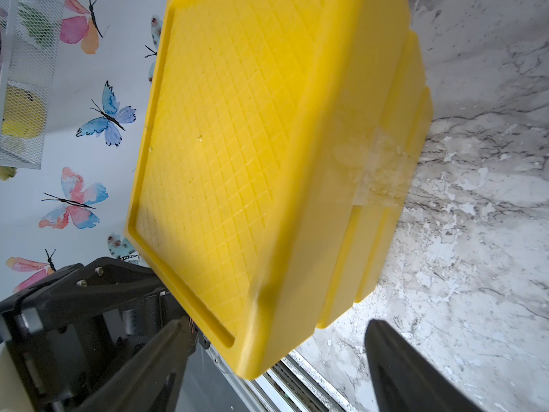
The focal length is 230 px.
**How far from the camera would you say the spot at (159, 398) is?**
Approximately 8.2 cm.

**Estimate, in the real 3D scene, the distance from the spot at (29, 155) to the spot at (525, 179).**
Approximately 65.1 cm.

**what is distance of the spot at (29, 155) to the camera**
Approximately 36.6 cm.

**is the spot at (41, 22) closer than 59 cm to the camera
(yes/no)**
Yes.

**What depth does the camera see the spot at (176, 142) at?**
Approximately 17.8 cm.

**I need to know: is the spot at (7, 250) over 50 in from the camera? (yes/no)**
No.

